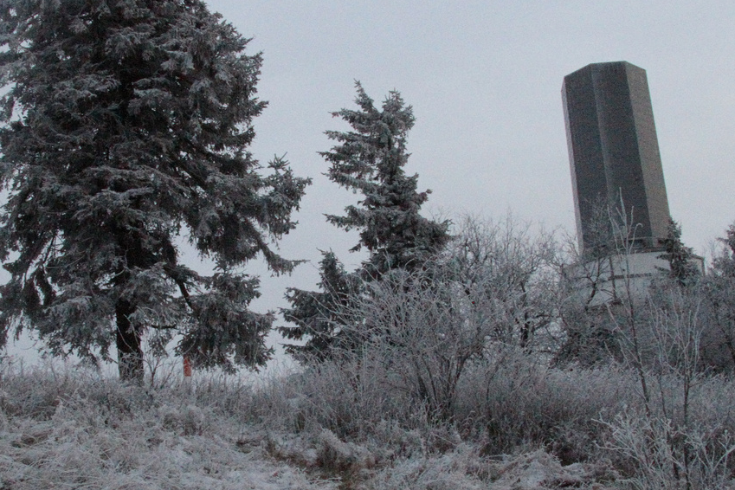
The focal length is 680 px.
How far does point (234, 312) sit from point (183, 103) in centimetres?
405

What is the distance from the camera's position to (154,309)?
11.3m

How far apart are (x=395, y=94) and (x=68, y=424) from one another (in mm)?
17074

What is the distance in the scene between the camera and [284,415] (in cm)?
826

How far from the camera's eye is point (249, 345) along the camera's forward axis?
12669 mm

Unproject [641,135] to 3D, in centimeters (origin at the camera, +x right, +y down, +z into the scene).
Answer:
(1965, -795, 5299)

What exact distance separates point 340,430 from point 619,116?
50.3 meters

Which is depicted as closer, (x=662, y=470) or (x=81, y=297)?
(x=662, y=470)

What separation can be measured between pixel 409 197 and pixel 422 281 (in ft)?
29.6

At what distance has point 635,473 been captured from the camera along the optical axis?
6.23m

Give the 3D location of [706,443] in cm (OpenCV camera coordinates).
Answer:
(307, 183, 667)

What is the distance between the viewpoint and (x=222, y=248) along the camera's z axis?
43.6 feet

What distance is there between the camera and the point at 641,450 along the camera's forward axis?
17.1 feet

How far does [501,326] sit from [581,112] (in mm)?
48085

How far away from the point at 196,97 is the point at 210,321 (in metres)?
4.25

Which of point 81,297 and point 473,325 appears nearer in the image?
point 473,325

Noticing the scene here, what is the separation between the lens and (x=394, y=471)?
633 centimetres

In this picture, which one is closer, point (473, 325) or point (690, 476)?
point (690, 476)

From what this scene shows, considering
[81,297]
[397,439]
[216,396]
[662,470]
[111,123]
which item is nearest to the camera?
[662,470]

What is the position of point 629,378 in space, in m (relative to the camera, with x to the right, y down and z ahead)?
(3.38, 1.76, 9.42)

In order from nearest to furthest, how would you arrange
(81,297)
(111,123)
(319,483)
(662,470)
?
1. (662,470)
2. (319,483)
3. (81,297)
4. (111,123)

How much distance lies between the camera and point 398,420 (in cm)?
801

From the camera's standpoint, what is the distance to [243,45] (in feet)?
43.8
